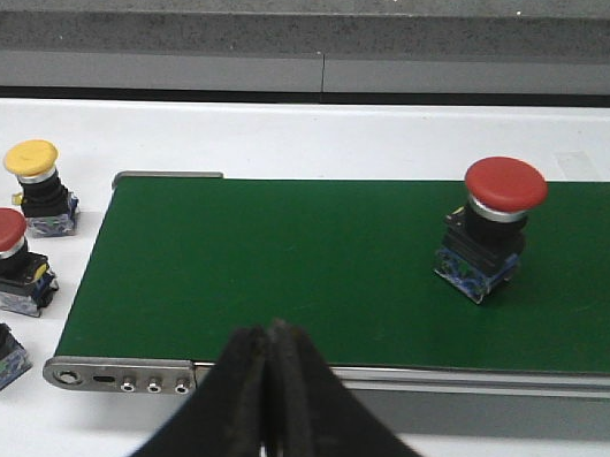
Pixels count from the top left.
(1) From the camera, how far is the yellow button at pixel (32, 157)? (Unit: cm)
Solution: about 41.2 cm
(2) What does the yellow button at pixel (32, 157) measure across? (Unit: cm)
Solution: about 3.6 cm
